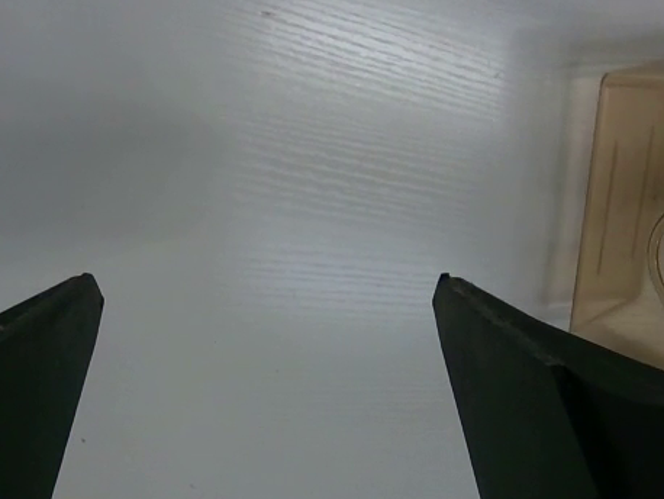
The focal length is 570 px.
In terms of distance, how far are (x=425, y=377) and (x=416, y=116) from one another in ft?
0.52

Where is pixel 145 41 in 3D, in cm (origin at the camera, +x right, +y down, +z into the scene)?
(-7.5, -8.4, 22.0)

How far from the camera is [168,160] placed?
24.2cm

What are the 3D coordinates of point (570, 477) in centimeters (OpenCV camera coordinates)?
(3.3, 3.2, 8.4)

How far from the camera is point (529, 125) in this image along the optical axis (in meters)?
0.29

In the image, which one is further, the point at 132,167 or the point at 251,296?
the point at 251,296

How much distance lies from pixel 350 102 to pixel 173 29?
0.276ft

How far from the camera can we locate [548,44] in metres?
0.28

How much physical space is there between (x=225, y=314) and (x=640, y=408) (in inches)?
9.20

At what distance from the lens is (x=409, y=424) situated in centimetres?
35.7

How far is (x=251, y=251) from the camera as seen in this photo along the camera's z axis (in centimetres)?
27.3

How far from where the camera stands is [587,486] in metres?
0.08

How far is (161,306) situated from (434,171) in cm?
15.0

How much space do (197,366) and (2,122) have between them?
5.83 inches

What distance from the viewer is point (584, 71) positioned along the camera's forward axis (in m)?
0.29

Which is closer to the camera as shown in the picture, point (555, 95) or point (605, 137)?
point (555, 95)

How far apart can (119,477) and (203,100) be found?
8.17 inches

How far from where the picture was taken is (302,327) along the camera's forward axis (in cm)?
30.1

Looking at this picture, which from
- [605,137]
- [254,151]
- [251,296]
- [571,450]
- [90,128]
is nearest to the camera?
[571,450]

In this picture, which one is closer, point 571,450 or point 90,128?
point 571,450

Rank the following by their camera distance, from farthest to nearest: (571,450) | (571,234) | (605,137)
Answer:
1. (571,234)
2. (605,137)
3. (571,450)

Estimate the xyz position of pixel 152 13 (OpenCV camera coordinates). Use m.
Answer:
(-0.071, -0.094, 0.216)

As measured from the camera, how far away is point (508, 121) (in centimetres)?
29.0
